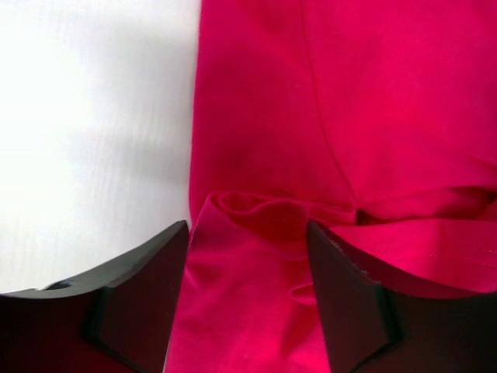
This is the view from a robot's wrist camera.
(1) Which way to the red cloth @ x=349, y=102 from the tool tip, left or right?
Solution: right
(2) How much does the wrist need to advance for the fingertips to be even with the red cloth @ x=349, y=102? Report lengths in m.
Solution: 0.055 meters
